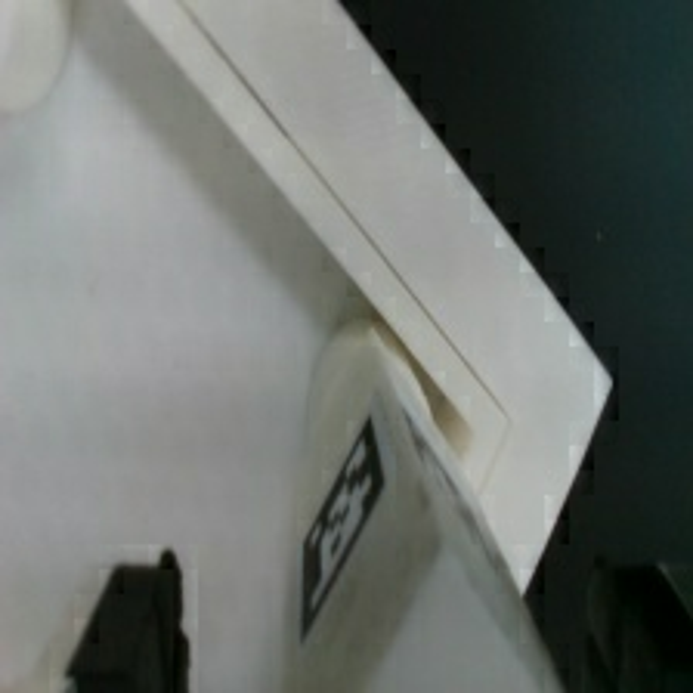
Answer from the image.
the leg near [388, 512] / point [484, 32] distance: 10.1 centimeters
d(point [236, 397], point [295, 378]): 1.8 centimeters
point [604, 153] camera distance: 15.1 centimeters
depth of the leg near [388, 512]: 7.2 centimeters
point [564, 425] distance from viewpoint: 12.9 centimeters
